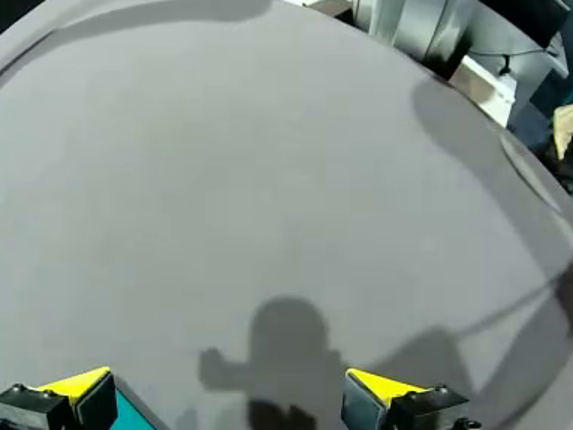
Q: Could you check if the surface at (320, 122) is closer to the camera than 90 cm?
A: yep
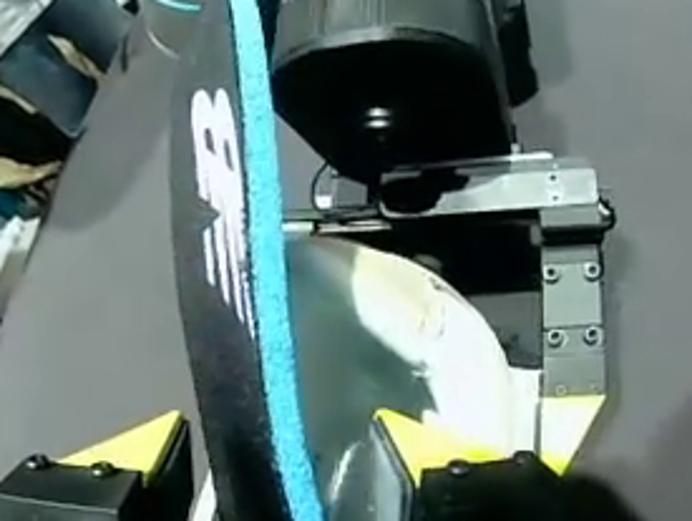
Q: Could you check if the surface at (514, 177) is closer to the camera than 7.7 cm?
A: nope
